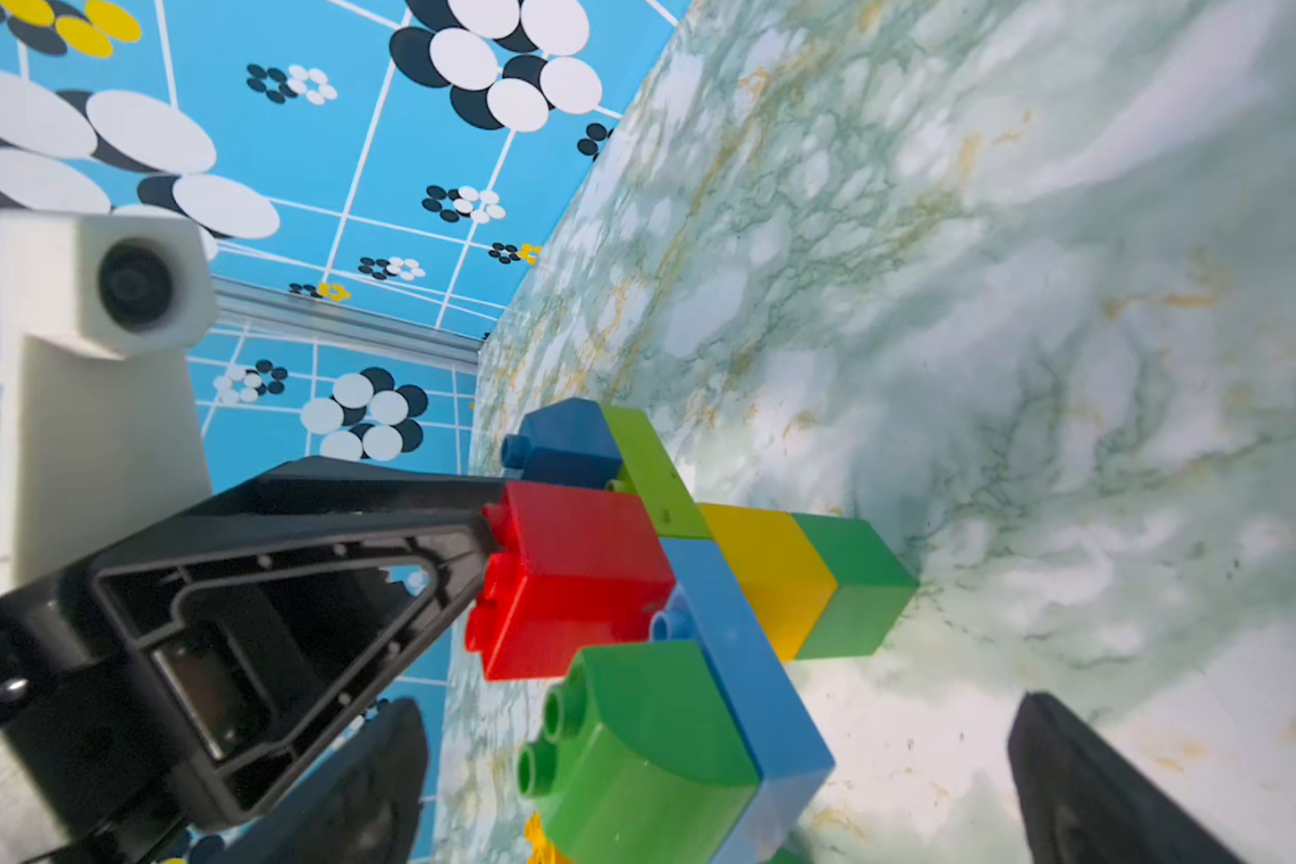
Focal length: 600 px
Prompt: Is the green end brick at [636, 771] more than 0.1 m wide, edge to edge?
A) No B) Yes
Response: A

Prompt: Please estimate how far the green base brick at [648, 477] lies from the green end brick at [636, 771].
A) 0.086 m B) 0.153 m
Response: A

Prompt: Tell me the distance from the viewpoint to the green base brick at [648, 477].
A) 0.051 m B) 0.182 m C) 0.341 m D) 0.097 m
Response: B

